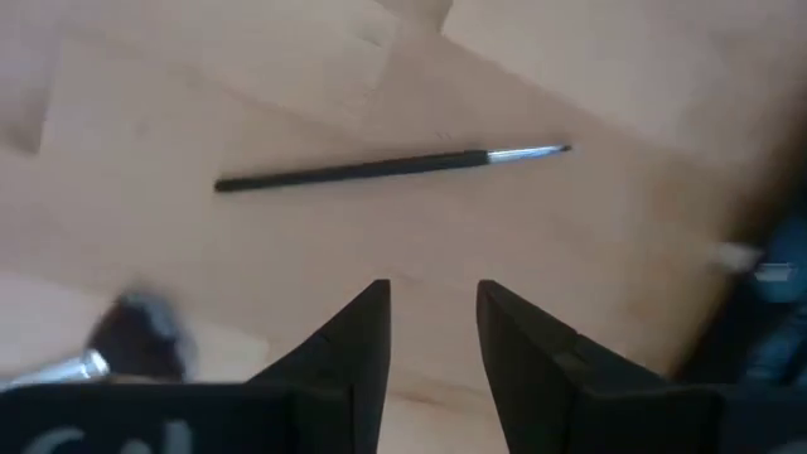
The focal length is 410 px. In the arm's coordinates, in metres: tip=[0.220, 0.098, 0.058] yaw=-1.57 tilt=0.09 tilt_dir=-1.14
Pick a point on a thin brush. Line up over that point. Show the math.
Thin brush: pixel (392, 167)
Where the gripper would land: (415, 223)
Error right in the image: about -0.010 m
Error up in the image: about 0.024 m
Image right, in the arm's axes = (cos(yaw), sin(yaw)) = (cos(-1.57), sin(-1.57)) = (0.001, -1.000)
Image up, in the arm's axes = (-sin(yaw), cos(yaw)) = (1.000, 0.001)
Move = error right * image right + error up * image up = -0.010 * (0.001, -1.000) + 0.024 * (1.000, 0.001) = (0.024, 0.010) m
Goal = tip + move = (0.220, 0.098) + (0.024, 0.010) = (0.244, 0.108) m
Distance to move = sqrt(0.024^2 + 0.010^2) = 0.026 m
Lined up before moving (within 0.02 m)? 0.026 >= 0.02, so no
